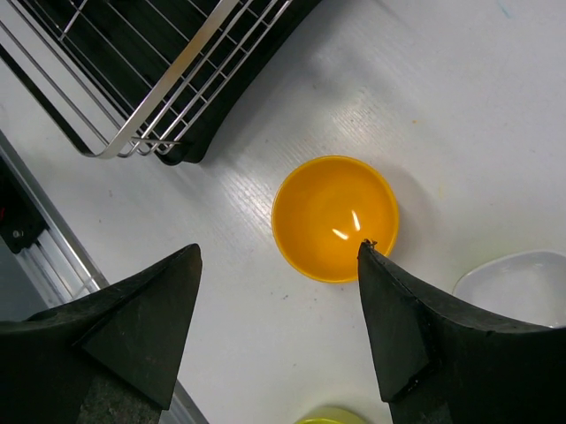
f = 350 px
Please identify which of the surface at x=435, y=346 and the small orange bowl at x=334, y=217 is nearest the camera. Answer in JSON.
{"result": "surface at x=435, y=346"}

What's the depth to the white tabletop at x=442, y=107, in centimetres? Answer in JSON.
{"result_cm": 32.6}

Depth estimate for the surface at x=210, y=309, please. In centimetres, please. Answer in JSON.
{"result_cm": 40.7}

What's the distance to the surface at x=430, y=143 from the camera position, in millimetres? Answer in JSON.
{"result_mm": 330}

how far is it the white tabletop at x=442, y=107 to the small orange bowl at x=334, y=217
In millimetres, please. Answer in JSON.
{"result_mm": 145}

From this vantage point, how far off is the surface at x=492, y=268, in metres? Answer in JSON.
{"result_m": 0.290}

